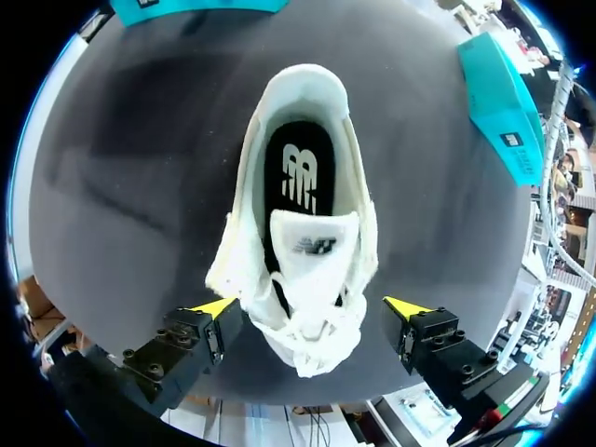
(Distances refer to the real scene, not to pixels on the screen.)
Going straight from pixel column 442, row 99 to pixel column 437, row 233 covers 24.7 cm.
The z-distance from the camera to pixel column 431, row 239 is 26.1 cm.
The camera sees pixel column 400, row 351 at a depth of 7.2 cm.
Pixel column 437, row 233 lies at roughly 26.3 cm from the camera.
